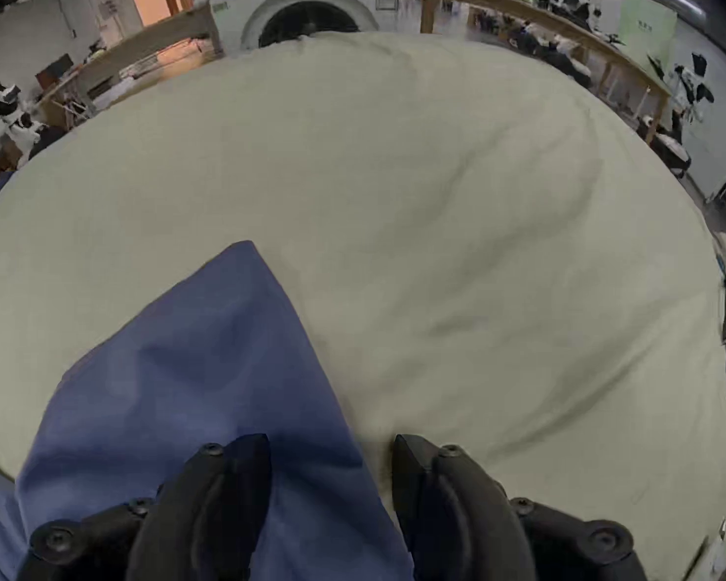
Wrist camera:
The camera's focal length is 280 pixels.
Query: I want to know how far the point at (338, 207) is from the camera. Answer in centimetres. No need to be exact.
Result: 15 centimetres.
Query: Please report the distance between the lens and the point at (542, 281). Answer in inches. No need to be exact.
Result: 5 inches.
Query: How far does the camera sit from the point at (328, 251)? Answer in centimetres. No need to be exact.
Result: 14 centimetres.
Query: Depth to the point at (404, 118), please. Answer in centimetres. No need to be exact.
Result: 20 centimetres.
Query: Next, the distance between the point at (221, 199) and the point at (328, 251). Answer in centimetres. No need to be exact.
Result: 8 centimetres.
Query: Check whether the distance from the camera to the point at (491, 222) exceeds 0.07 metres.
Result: Yep.
